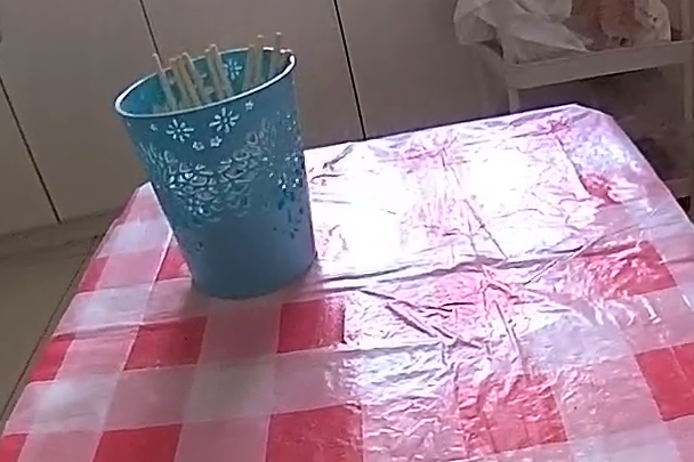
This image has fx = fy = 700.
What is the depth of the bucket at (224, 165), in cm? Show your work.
Actual size ≈ 10.7 cm
Opposite edges: (154, 191), (305, 173)
Size in pixels = sqrt((305 - 154)^2 + (191 - 173)^2) = 152 px
Depth = focal length * actual size / size in pixels = 700 * 10.7 / 152 = 49.3 cm
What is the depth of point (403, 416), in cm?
39.1
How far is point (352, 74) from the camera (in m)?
1.330
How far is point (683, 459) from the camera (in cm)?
31.3
